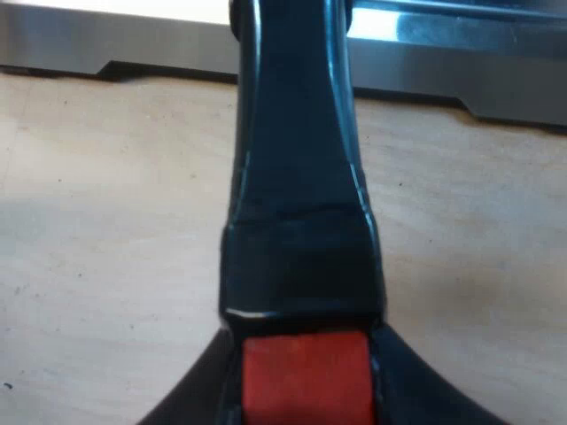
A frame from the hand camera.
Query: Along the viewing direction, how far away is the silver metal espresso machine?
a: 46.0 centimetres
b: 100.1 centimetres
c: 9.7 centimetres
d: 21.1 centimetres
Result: d
